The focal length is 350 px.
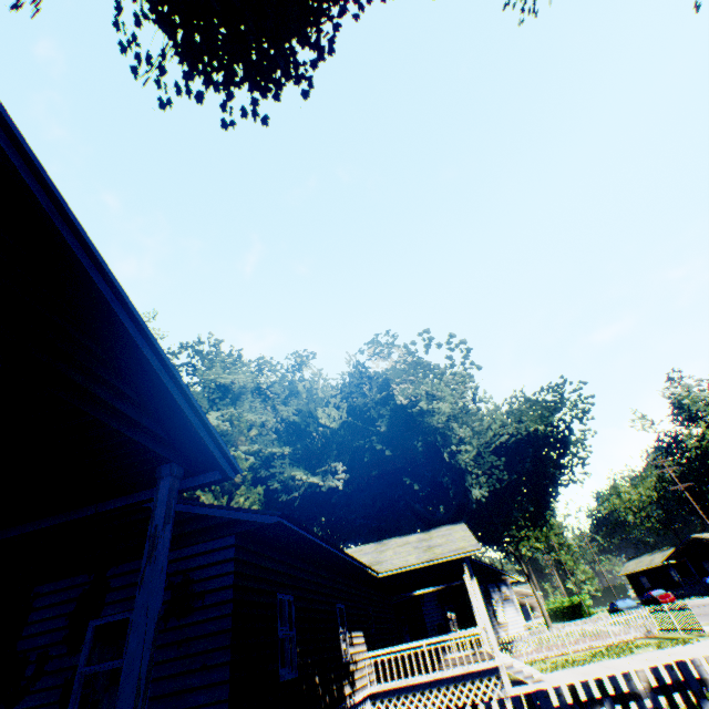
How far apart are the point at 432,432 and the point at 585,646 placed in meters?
14.7

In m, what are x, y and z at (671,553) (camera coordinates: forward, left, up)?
(53.06, -47.51, -29.76)

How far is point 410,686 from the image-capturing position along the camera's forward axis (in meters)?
12.9

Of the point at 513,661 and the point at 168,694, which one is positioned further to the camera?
the point at 513,661

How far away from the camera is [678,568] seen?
185 feet

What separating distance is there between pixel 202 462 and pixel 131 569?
4795mm

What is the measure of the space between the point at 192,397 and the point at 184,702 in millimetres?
5618

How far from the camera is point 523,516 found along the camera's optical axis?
25375 millimetres

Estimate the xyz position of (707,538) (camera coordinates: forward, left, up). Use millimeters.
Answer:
(50312, -50077, -26178)

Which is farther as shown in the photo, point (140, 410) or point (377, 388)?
point (377, 388)

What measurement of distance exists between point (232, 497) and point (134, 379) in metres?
21.6

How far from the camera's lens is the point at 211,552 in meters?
7.40

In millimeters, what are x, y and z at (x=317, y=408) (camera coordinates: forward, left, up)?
(23328, 2442, -3536)

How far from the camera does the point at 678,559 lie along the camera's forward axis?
55500 mm

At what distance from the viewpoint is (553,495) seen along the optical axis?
79.7ft

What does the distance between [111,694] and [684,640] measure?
24331 millimetres

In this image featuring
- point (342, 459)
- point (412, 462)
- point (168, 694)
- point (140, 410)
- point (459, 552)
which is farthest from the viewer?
point (342, 459)

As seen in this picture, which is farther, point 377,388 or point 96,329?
point 377,388

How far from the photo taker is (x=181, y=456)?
4.93 meters

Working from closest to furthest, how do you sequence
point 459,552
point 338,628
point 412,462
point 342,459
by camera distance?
point 338,628, point 459,552, point 412,462, point 342,459

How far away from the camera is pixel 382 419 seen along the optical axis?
908 inches

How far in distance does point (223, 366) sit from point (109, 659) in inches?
664

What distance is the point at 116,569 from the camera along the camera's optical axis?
7.66 m
